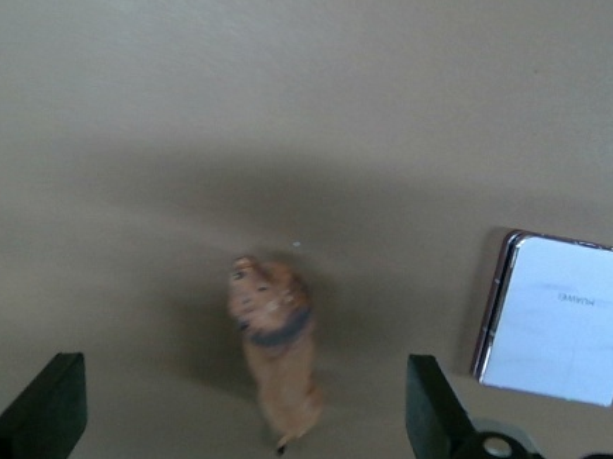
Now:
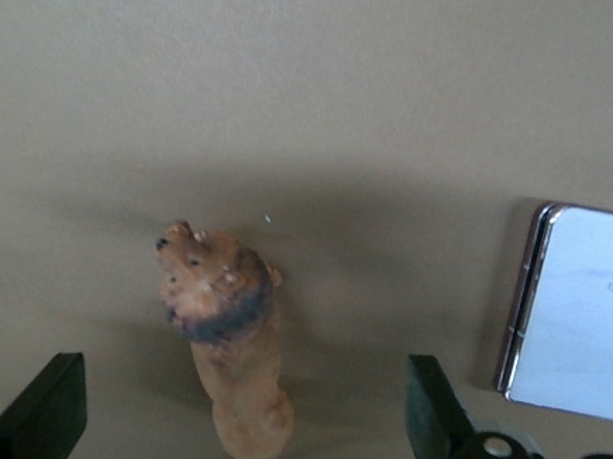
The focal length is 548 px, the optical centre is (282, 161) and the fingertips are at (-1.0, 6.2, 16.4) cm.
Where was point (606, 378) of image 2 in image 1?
[555, 365]
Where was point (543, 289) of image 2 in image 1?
[509, 298]
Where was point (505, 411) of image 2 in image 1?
[484, 400]
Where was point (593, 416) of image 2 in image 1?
[545, 394]
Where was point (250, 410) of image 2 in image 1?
[293, 395]
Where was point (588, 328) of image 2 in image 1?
[543, 328]
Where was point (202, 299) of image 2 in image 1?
[271, 316]
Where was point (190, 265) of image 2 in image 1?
[260, 290]
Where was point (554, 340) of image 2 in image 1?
[517, 337]
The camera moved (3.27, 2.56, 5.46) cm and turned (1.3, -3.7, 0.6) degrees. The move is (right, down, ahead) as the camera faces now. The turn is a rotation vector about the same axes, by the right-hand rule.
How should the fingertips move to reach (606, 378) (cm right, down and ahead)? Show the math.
In image 1: (555, 365)
Lens distortion: small
Without the rotation = (555, 365) rotated by (-1.3, 3.7, -0.6) degrees = (606, 384)
Disparity in y = 384 - 378 = 6 px, too small to triangulate
Depth ≈ 22.3 cm
Right of the camera ≈ 13.4 cm
Down from the camera ≈ 9.0 cm
From the fingertips = (right, down, depth) - fingertips = (13.4, 9.0, 22.3) - (-1.0, 6.2, 16.4) = (14.4, 2.8, 5.9) cm
Would closing now pinch that exact spot? no
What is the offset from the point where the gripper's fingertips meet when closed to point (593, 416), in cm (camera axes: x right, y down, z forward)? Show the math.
In image 1: (545, 394)
Lens distortion: small
Without the rotation = (545, 394) rotated by (-1.3, 3.7, -0.6) degrees = (596, 414)
Disparity in x = 596 - 593 = 3 px, too small to triangulate
Depth ≈ 22.8 cm
Right of the camera ≈ 13.1 cm
Down from the camera ≈ 10.8 cm
From the fingertips = (right, down, depth) - fingertips = (13.1, 10.8, 22.8) - (-1.0, 6.2, 16.4) = (14.1, 4.6, 6.4) cm
Would closing now pinch that exact spot? no
